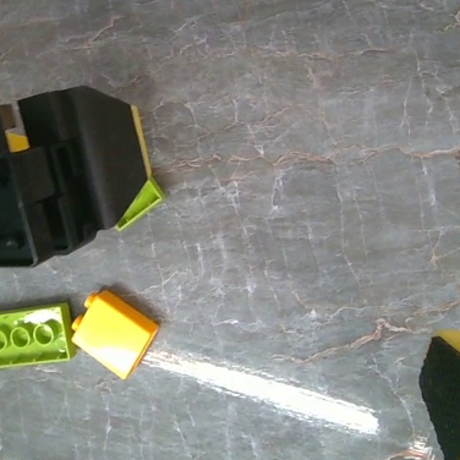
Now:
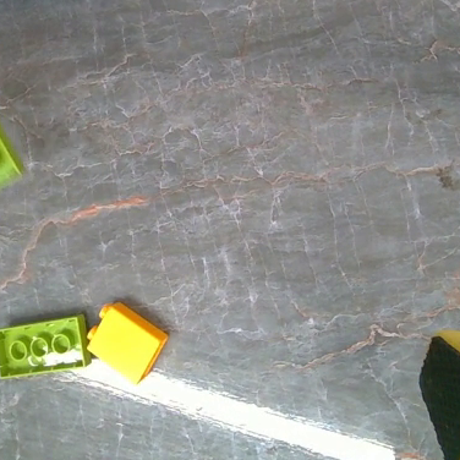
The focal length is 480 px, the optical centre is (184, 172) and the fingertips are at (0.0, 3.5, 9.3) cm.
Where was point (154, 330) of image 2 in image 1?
[144, 321]
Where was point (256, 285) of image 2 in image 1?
[254, 274]
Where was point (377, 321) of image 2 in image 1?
[384, 314]
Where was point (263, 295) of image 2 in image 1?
[262, 285]
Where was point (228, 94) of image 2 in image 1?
[226, 64]
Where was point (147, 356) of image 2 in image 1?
[136, 348]
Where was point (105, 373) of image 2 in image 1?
[91, 365]
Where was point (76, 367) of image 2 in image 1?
[60, 358]
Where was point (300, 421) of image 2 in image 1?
[298, 417]
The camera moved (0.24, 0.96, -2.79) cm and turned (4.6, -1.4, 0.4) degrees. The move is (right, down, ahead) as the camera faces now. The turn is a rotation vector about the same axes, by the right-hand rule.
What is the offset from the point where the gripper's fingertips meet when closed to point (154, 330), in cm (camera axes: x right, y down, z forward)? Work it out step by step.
Match in image 1: (144, 321)
Lens distortion: small
Without the rotation = (144, 321) rotated by (-4.6, 1.4, -0.4) degrees = (156, 364)
Parallax in y = 364 - 330 = 34 px
Pixels from centre = 364 - 172 = 192 px
Depth = (focal length · move down - pixels from centre · move ahead) / parallax = (480 · 0.96 - 192 · (-2.79)) / 34 = (460.8 - (-535.68)) / 34 = 996.48 / 34 = 29.3 cm
Right of the camera = (x - centre x) · depth / focal length = (154 - 184) · 29.3 / 480 = -1.8 cm
Down from the camera = (y - centre y) · depth / focal length = (330 - 172) · 29.3 / 480 = 9.6 cm
From the fingertips = (right, down, depth) - fingertips = (-1.8, 9.6, 29.3) - (0.0, 3.5, 9.3) = (-1.8, 6.1, 20.0) cm
Between the fingers? no
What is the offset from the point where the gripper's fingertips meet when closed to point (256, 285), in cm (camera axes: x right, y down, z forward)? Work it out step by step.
Match in image 1: (254, 274)
Lens distortion: small
Without the rotation = (254, 274) rotated by (-4.6, 1.4, -0.4) degrees = (268, 315)
Parallax in y = 315 - 285 = 30 px
Pixels from centre = 315 - 172 = 143 px
Depth = (focal length · move down - pixels from centre · move ahead) / parallax = (480 · 0.96 - 143 · (-2.79)) / 30 = (460.8 - (-398.97)) / 30 = 859.77 / 30 = 28.7 cm
Right of the camera = (x - centre x) · depth / focal length = (256 - 184) · 28.7 / 480 = 4.3 cm
Down from the camera = (y - centre y) · depth / focal length = (285 - 172) · 28.7 / 480 = 6.8 cm
From the fingertips = (right, down, depth) - fingertips = (4.3, 6.8, 28.7) - (0.0, 3.5, 9.3) = (4.3, 3.3, 19.4) cm
Between the fingers? no
